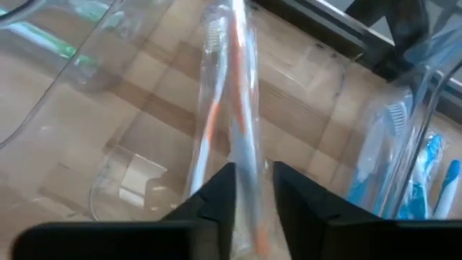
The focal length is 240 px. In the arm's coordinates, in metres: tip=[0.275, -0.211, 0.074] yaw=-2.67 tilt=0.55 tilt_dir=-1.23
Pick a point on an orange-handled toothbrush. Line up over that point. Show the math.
Orange-handled toothbrush: pixel (234, 108)
Going straight down, the gripper lands at: (240, 172)
Error right in the picture ≈ -0.005 m
Error up in the picture ≈ 0.050 m
Picture right, in the arm's axes = (cos(yaw), sin(yaw)) = (cos(-2.67), sin(-2.67)) = (-0.891, -0.454)
Picture up, in the arm's axes = (-sin(yaw), cos(yaw)) = (0.454, -0.891)
Move = error right × picture right + error up × picture up = -0.005 × (-0.891, -0.454) + 0.050 × (0.454, -0.891) = (0.027, -0.042) m
Goal = tip + move = (0.275, -0.211) + (0.027, -0.042) = (0.302, -0.253) m
Distance to move = √(0.027² + (-0.042)²) = 0.050 m
Lined up before the move (within 0.02 m)? 0.050 ≥ 0.02, so no
